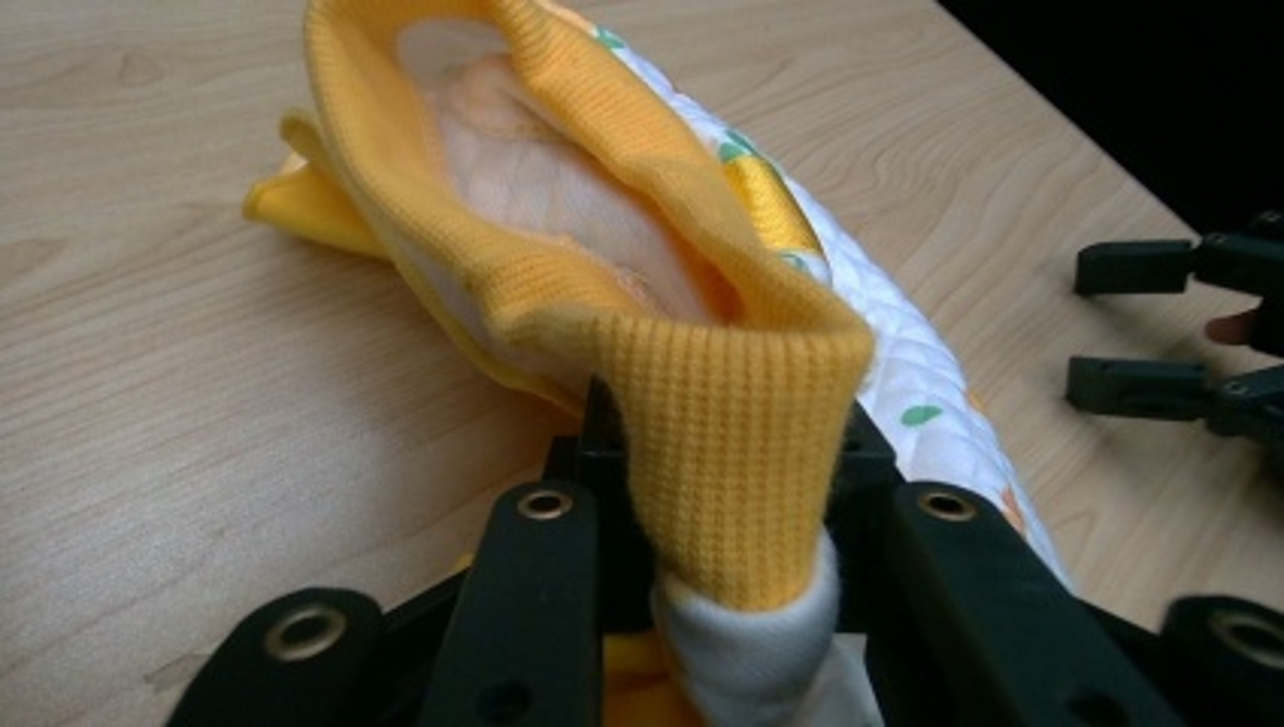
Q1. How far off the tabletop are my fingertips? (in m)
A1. 0.072

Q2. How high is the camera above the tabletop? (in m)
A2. 0.163

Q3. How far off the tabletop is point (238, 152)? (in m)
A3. 0.000

